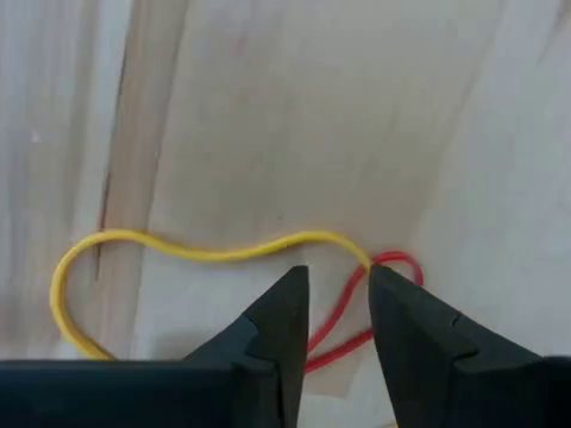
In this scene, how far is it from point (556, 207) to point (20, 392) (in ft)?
0.475

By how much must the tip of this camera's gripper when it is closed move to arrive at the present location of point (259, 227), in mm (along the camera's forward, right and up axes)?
(5, -24, 16)

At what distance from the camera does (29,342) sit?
0.118m

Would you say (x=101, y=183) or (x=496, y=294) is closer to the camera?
(x=101, y=183)

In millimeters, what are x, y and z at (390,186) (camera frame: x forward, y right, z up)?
(114, 32, 8)

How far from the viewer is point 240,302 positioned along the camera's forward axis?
121 millimetres

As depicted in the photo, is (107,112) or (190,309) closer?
(107,112)

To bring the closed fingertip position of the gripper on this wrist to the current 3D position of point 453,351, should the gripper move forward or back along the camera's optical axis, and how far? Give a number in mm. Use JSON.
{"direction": "back", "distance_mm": 50}

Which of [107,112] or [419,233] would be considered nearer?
[107,112]

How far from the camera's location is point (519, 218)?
0.402 ft

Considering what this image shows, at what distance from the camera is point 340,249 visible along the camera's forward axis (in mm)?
119

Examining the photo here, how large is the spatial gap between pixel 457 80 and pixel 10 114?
11.7 centimetres

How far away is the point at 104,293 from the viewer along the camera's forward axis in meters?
0.115

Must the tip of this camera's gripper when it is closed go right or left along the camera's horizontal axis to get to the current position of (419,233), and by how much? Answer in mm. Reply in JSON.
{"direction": "right", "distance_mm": 26}

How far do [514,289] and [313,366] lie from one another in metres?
0.076

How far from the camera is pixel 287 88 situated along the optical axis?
0.102m

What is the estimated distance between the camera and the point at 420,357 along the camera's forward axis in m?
0.069

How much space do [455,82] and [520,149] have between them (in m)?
0.031

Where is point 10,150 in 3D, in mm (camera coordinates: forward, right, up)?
(100, -69, 16)

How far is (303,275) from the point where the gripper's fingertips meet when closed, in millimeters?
17

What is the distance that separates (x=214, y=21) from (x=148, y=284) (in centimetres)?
7.5

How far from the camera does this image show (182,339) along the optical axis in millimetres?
123

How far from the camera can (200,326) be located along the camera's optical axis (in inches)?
4.82

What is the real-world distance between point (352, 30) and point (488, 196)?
0.066 m

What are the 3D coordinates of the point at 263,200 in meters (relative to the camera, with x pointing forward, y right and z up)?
(0.111, -0.006, 0.004)
